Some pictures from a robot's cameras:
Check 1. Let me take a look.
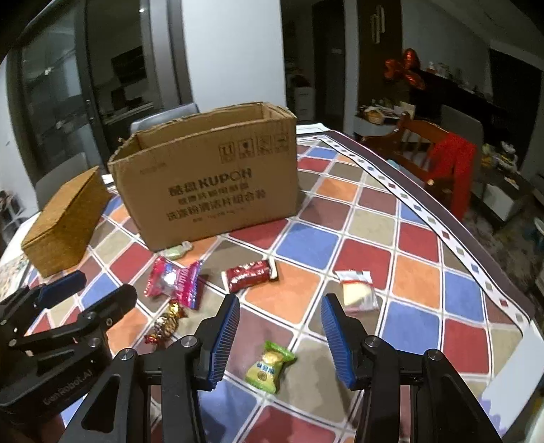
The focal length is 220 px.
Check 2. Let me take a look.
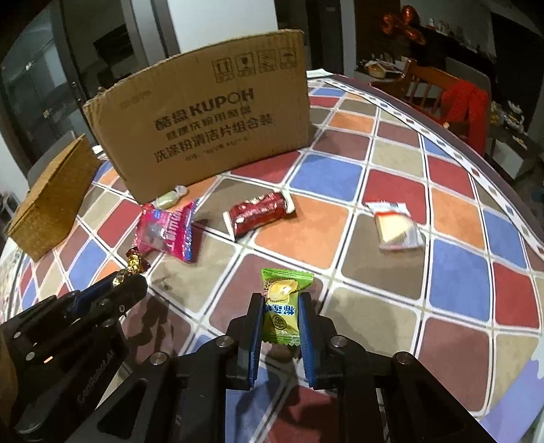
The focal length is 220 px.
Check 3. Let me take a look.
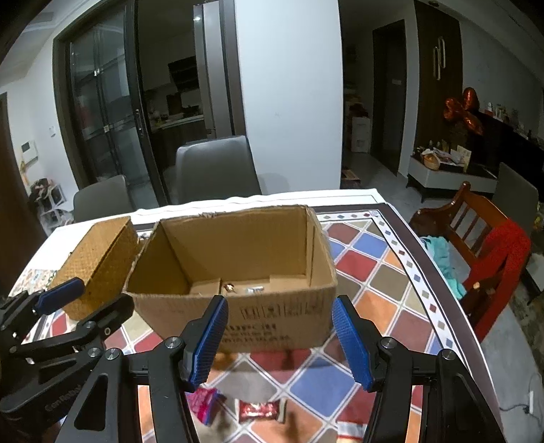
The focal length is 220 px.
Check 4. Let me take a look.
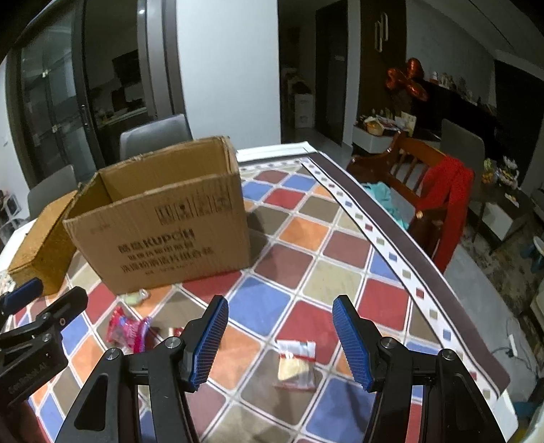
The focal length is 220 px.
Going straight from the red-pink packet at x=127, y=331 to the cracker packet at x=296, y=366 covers 20.1 cm.
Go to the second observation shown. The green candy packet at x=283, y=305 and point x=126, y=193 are 30.0 cm apart.
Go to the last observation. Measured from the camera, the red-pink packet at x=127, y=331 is 20.1 cm away.
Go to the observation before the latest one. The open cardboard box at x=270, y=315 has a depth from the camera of 20.9 cm.
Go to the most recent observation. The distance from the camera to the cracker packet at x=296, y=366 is 18.9 cm.
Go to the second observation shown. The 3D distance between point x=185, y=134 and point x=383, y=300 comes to 23.4 cm.
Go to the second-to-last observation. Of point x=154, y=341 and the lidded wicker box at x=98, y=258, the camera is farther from the lidded wicker box at x=98, y=258.
